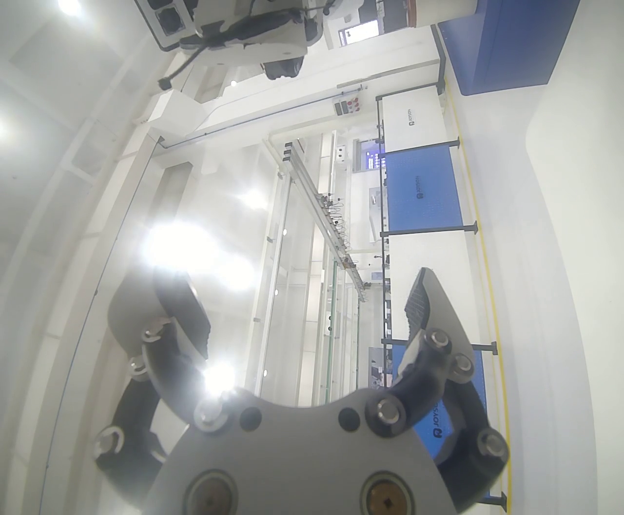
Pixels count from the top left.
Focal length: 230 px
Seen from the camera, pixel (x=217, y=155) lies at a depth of 537.8 centimetres.
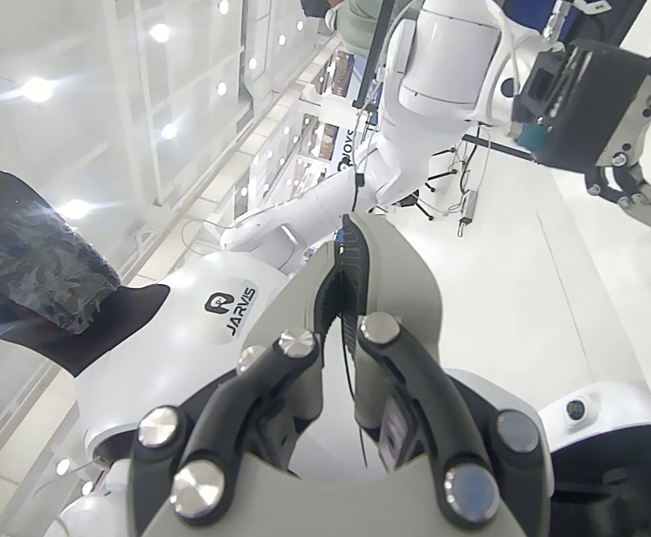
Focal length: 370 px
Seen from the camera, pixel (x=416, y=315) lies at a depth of 9.7 centimetres.
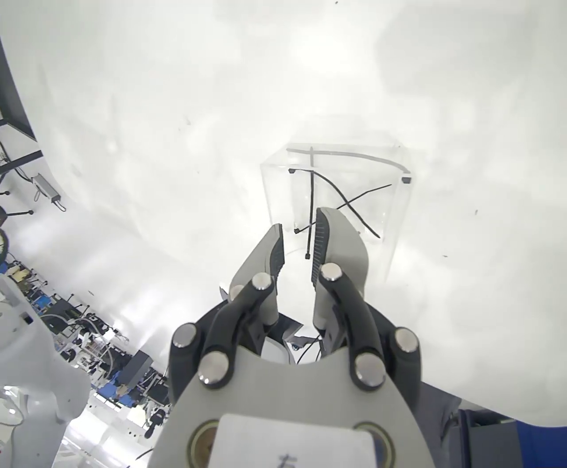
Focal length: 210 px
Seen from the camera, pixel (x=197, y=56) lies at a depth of 14.1 centimetres.
